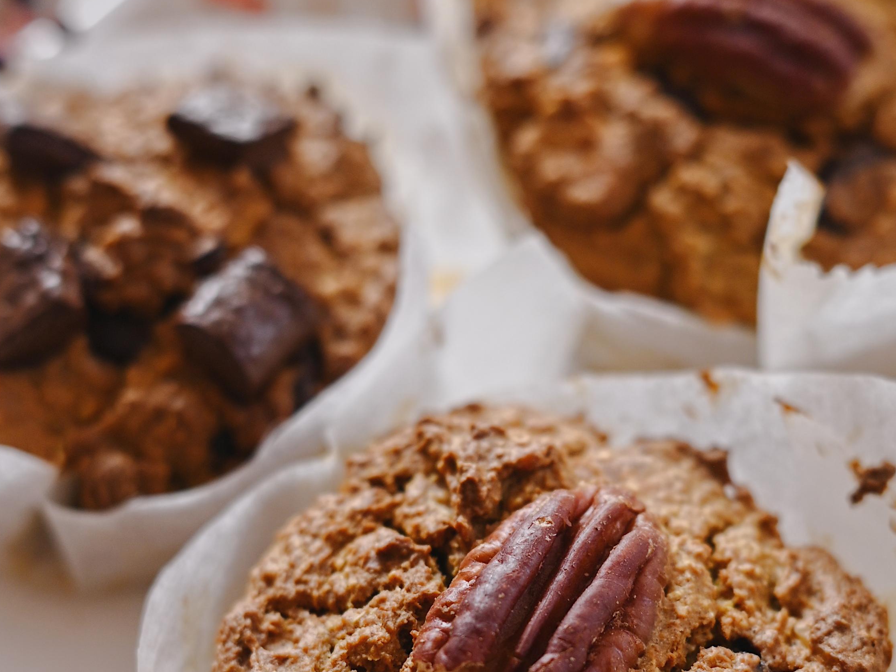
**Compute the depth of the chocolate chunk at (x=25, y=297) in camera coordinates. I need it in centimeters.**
27.0 centimeters.

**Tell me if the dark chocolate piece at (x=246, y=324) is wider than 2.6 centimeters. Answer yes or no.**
No.

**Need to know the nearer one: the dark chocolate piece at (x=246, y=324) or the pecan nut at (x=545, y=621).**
The pecan nut.

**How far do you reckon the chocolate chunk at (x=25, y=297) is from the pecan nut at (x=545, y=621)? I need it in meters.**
0.079 meters.

